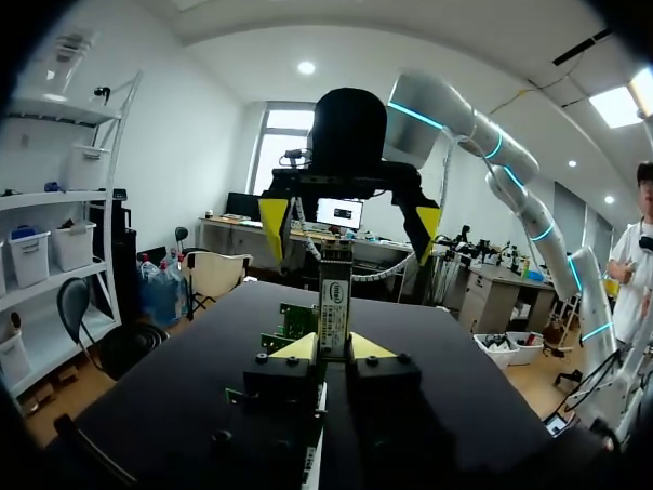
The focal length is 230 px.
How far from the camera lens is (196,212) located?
2550 millimetres

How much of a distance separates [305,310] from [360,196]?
0.14 m

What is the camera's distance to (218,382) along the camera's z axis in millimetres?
269

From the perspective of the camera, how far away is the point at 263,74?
2.12 meters

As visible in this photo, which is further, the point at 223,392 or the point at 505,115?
the point at 505,115

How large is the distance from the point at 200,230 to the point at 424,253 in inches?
119.00

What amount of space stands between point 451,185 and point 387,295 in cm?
177.9

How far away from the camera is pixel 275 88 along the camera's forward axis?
2503 millimetres

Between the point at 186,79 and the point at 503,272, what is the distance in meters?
4.03

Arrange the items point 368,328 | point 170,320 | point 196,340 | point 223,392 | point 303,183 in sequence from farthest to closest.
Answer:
point 170,320 > point 368,328 > point 196,340 > point 223,392 > point 303,183

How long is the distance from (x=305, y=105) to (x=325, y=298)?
362.3 cm

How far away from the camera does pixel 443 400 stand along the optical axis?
276mm

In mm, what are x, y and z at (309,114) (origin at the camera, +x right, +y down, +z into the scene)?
(-264, -1992, 3050)

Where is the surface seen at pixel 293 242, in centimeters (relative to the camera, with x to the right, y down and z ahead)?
(-45.7, -3.1, 313.6)

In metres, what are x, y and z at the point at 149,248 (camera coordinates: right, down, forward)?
(-1.825, 0.023, 1.828)

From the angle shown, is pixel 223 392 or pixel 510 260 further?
pixel 510 260

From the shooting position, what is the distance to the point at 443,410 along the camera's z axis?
25.3 cm

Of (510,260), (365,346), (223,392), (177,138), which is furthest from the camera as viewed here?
(510,260)

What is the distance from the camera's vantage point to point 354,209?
282.9cm

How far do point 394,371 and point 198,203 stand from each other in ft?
10.00

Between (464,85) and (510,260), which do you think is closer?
(464,85)

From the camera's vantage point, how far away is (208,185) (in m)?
2.69

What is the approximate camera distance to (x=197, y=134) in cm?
219.6
